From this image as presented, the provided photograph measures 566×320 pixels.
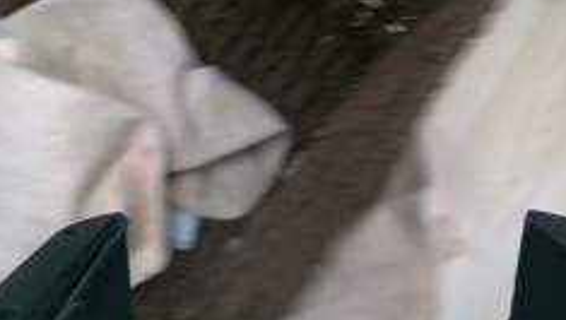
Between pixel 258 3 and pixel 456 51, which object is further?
pixel 258 3

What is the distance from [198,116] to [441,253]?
137mm

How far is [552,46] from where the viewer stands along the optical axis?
29.7cm

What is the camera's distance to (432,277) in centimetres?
25.4

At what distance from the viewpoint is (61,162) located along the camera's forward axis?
18.1 centimetres

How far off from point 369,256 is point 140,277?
0.107 meters

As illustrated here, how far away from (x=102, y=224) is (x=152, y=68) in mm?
130

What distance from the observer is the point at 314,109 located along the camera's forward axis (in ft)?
0.822

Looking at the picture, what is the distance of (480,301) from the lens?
0.256 m

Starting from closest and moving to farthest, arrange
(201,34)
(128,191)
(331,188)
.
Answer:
(331,188)
(128,191)
(201,34)

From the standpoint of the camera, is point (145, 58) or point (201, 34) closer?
point (145, 58)

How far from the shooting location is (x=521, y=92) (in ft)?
0.941

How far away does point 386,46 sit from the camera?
24.8 centimetres

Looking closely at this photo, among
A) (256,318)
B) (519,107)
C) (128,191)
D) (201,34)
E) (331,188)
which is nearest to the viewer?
(256,318)

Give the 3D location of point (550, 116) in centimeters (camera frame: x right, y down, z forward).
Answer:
(14.4, -2.3, 28.8)

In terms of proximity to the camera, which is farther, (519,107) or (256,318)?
(519,107)

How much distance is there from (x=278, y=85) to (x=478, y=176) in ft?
0.372

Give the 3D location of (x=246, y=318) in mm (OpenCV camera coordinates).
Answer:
(-9, 40, 130)

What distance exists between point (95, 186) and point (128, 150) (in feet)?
0.062

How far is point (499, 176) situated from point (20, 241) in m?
0.227

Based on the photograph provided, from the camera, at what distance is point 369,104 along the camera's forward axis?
0.592 ft

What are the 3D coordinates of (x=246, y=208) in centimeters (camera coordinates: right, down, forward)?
(-1.6, 2.1, 22.2)

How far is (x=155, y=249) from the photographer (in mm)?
206
